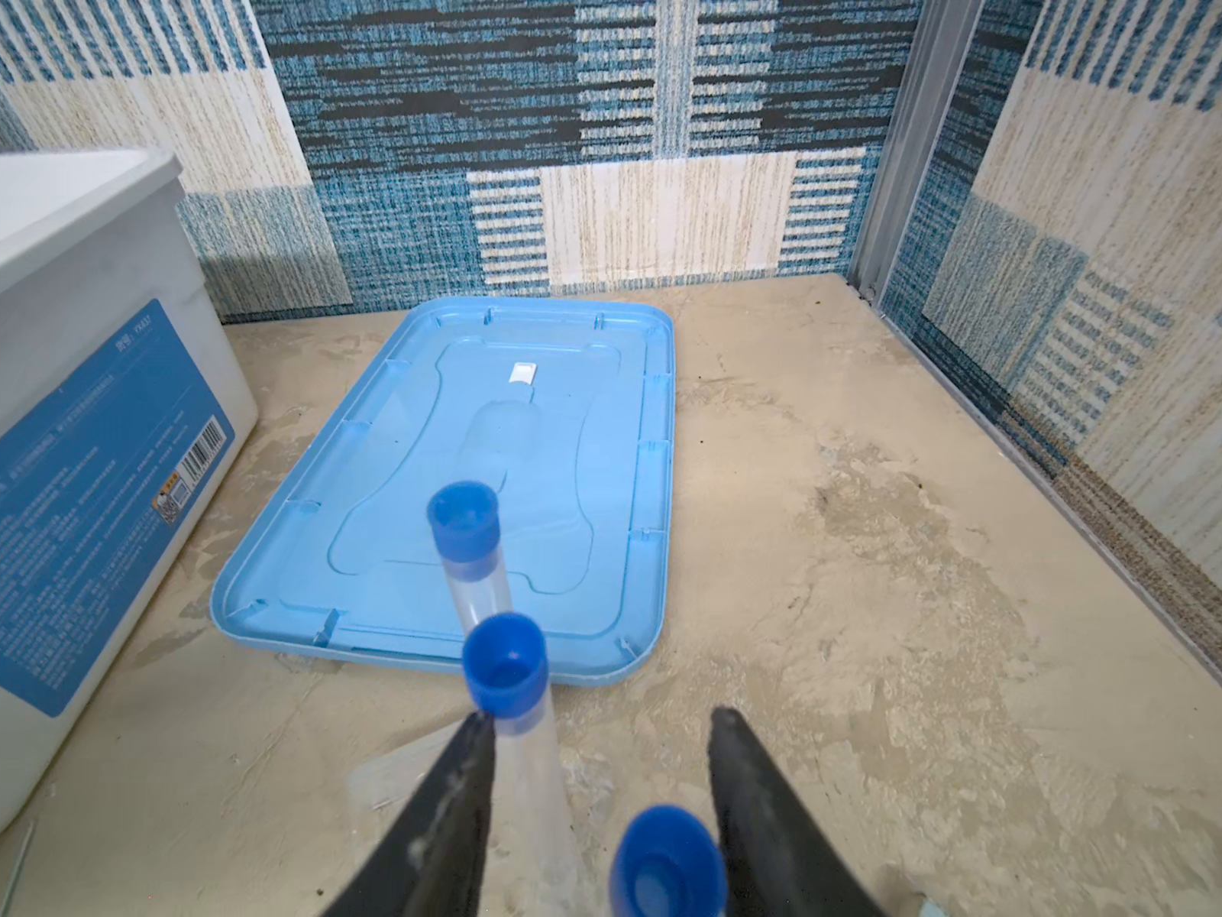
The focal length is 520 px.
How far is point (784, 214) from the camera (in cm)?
54.5
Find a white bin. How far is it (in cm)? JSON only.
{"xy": [69, 409], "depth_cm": 24.2}
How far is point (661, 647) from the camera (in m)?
0.267
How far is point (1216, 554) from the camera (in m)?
0.299
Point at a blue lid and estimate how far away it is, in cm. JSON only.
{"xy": [507, 673], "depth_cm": 9.5}
